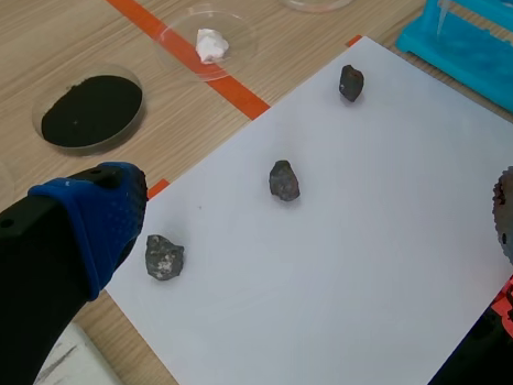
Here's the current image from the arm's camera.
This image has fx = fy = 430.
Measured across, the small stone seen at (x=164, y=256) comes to 2 cm.
